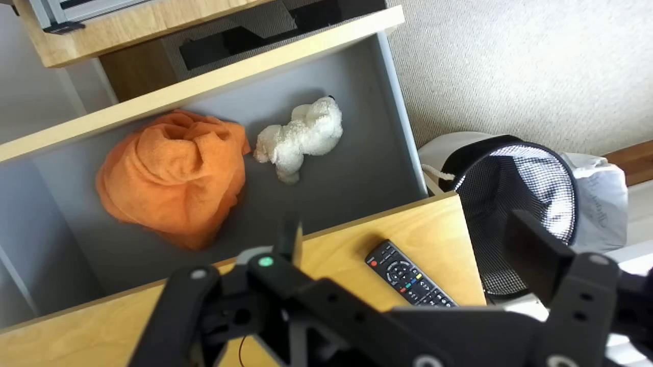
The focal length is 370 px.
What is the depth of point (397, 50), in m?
1.23
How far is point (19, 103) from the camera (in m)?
0.96
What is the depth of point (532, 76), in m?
1.24
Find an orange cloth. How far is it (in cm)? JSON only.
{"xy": [176, 174], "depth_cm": 63.9}
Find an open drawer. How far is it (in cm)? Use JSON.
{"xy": [203, 82], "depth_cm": 56.0}
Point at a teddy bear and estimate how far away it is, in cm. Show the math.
Position in the image: (303, 135)
Edge pixels: (271, 163), (336, 102)
Apparent size = sqrt((336 - 271)^2 + (163 - 102)^2) = 89 px
Physical size ≈ 16.2 cm
Distance from the camera = focal length * physical size / apparent size = 370 * 16.2 / 89 = 67.3 cm
